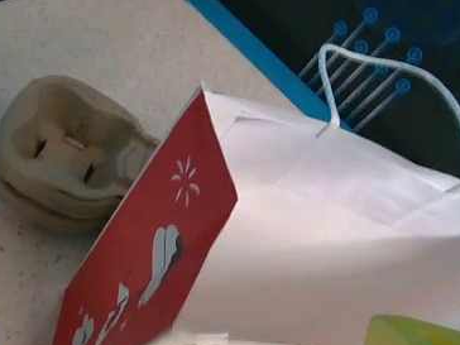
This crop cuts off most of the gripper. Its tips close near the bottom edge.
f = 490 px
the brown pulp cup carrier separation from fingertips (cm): 33.6
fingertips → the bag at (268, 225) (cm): 19.1
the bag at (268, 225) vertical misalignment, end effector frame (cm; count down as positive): 8.6
